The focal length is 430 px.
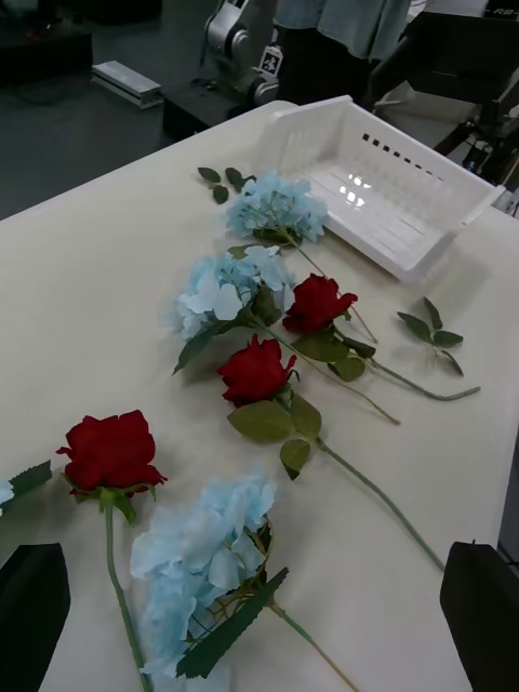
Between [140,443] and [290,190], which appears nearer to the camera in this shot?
[140,443]

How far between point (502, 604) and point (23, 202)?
80.74 inches

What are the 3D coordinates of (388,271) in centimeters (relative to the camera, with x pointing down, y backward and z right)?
(-12.5, -70.9, 22.0)

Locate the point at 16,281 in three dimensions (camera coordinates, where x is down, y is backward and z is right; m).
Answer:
(-0.080, -0.517, -0.295)

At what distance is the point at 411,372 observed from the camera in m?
0.578

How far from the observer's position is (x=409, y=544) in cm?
42.6

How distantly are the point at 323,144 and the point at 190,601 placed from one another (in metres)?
0.837

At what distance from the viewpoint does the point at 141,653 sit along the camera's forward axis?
322mm

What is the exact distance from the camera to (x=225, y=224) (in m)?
0.685

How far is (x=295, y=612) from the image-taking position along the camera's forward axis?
364mm

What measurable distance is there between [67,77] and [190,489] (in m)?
2.907

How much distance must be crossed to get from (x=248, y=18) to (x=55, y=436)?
2085 millimetres

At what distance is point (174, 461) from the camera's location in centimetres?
42.3

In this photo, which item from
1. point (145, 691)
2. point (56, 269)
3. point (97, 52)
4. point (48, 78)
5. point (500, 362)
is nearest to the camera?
point (145, 691)

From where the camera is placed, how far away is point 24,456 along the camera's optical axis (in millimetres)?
392

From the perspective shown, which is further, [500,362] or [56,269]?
[500,362]

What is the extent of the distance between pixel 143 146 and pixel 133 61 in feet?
3.459

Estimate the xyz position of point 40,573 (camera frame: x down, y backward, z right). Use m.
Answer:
(0.048, -0.089, -0.046)

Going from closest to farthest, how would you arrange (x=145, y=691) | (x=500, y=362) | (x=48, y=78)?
(x=145, y=691) → (x=500, y=362) → (x=48, y=78)

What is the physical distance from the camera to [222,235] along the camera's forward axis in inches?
26.23

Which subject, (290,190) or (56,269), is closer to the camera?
(56,269)

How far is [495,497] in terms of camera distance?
48.4 cm

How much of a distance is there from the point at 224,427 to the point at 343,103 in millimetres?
707
